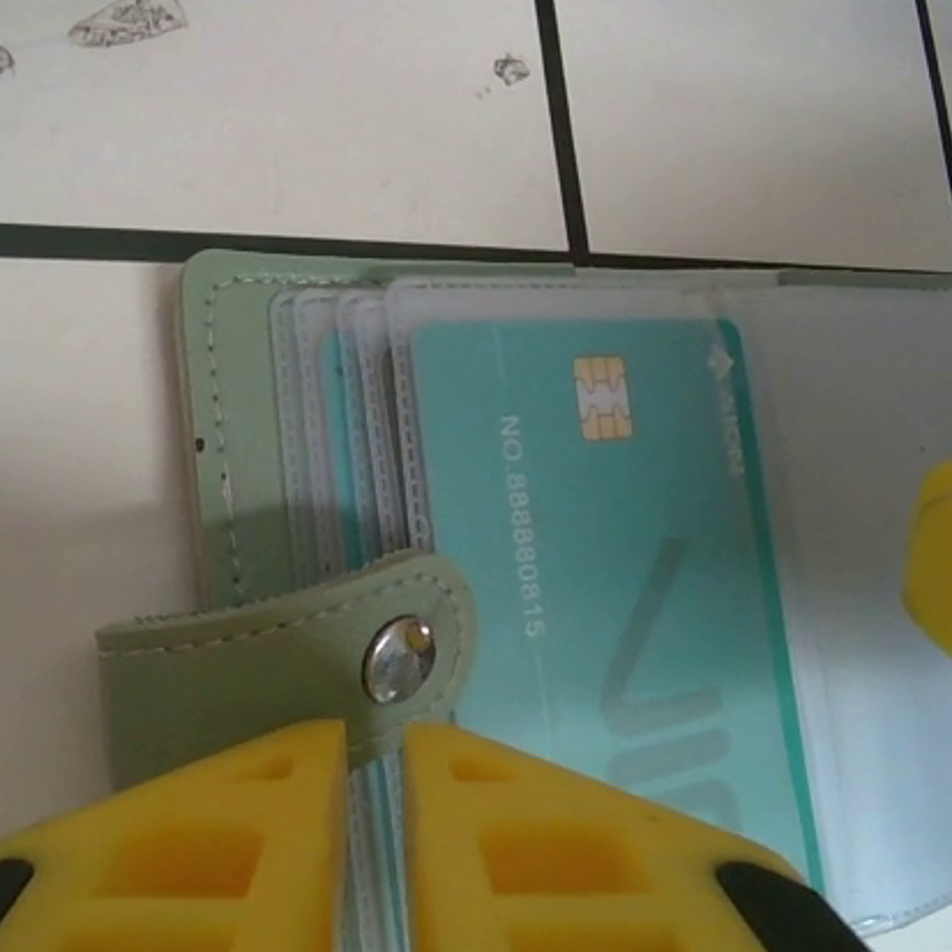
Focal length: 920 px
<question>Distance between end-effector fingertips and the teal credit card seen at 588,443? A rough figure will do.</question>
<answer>2in.</answer>
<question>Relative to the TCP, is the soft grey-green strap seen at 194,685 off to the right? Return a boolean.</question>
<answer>false</answer>
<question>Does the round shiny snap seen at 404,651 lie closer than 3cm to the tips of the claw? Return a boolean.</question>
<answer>true</answer>
